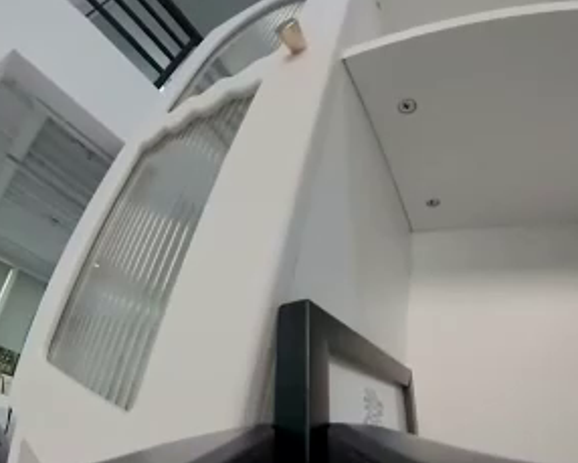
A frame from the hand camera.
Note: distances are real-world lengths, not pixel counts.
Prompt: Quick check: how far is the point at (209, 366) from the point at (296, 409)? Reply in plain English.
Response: The distance separating the point at (209, 366) and the point at (296, 409) is roughly 0.037 metres.

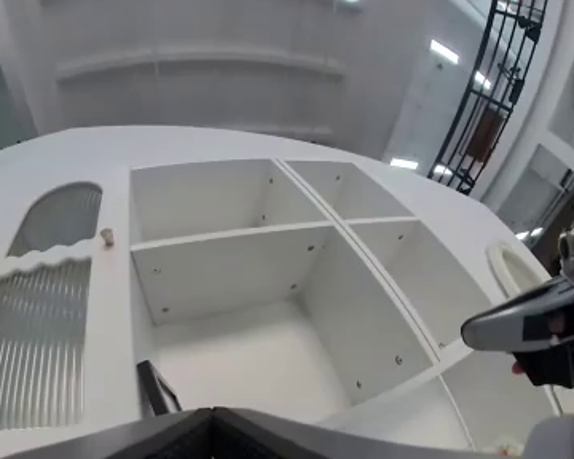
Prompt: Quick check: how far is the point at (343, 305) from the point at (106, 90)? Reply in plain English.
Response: The distance separating the point at (343, 305) and the point at (106, 90) is roughly 4.066 metres.

